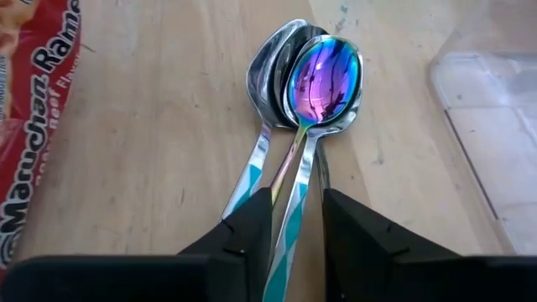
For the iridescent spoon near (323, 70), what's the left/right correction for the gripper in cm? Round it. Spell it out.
one centimetre to the right
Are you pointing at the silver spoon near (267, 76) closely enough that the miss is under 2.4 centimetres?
no
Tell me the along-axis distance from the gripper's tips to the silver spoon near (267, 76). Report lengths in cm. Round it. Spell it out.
one centimetre
